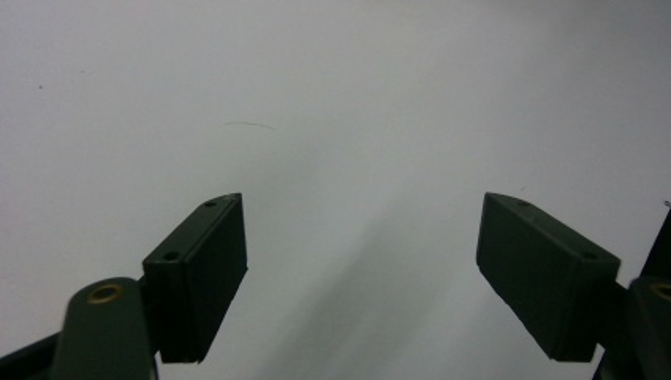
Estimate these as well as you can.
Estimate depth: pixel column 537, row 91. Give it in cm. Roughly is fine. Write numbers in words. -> twenty-one centimetres
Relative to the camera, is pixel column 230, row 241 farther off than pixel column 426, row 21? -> no
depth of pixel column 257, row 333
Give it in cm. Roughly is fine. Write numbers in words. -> fifteen centimetres
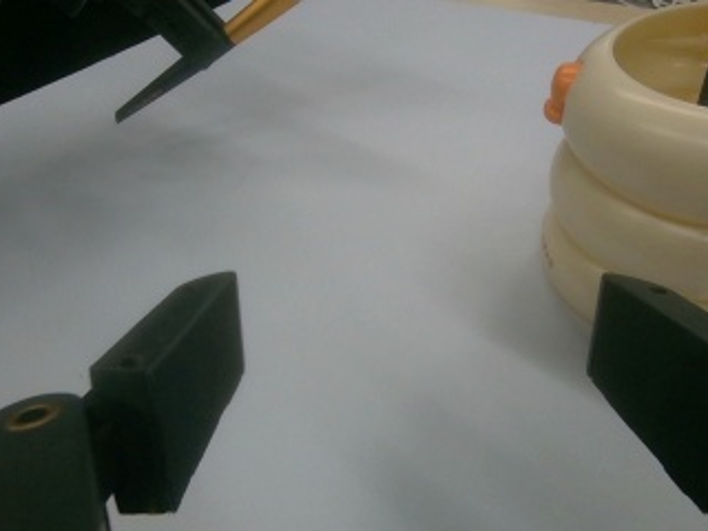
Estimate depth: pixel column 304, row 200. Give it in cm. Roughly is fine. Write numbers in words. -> twenty-nine centimetres
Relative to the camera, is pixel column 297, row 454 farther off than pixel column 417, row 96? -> no
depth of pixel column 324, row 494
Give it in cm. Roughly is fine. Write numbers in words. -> seventeen centimetres
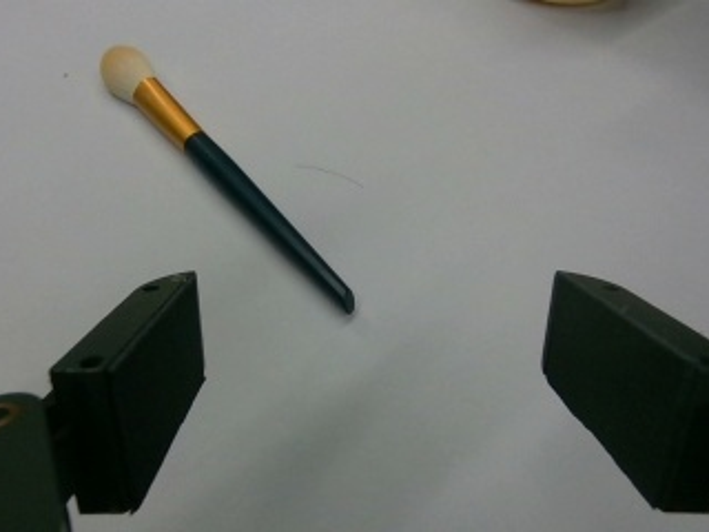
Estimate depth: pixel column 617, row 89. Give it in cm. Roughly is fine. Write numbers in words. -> twenty-six centimetres
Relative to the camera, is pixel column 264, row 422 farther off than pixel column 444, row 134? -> no
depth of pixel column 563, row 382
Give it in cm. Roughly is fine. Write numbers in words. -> ten centimetres
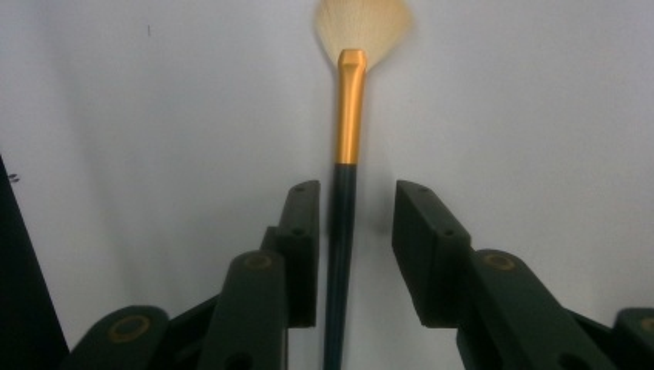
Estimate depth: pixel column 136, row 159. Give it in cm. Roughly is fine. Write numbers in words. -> twelve centimetres
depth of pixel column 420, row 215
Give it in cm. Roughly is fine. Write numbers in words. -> eight centimetres
